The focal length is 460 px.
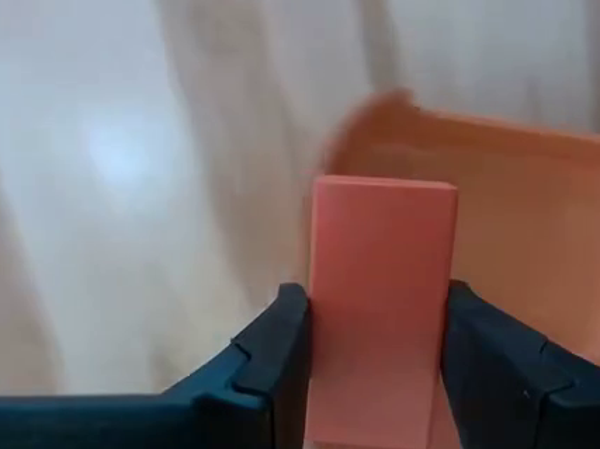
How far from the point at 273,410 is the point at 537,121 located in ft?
0.745

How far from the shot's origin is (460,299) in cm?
9.3

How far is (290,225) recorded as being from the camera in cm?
22.4

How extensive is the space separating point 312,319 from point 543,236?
6.29 inches

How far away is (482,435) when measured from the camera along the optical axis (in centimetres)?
7.6

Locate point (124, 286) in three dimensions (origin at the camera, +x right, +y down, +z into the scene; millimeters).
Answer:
(-83, 30, 220)

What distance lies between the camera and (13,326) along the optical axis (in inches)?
8.52

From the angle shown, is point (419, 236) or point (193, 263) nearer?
point (419, 236)

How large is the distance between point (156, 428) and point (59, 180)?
0.202 m

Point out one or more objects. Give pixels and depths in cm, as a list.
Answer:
- salmon-pink block (377,309): 9.5 cm

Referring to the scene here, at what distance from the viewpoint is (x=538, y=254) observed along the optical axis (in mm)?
210

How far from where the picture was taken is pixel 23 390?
8.74 inches

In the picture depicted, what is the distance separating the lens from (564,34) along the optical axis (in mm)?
227

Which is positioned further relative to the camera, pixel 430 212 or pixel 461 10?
pixel 461 10

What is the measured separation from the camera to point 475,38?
222mm

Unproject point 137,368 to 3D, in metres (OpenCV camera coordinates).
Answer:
(-0.079, 0.071, 0.227)
